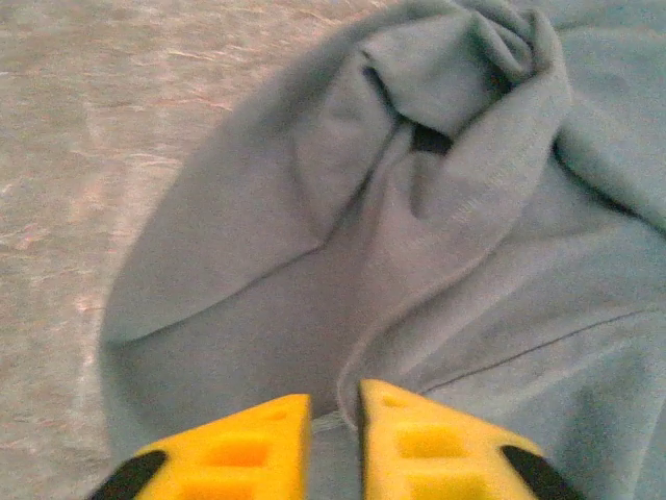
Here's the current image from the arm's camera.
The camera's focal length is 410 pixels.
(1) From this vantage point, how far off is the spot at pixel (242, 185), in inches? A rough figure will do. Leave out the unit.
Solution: 7
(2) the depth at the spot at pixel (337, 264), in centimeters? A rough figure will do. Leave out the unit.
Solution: 19
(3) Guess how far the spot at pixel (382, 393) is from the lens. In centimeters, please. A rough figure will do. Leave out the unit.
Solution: 9
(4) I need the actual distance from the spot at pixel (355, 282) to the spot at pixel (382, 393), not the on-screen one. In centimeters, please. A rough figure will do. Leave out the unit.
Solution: 10
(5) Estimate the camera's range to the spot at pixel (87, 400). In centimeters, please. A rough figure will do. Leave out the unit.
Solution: 17
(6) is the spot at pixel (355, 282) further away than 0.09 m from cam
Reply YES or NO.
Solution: YES
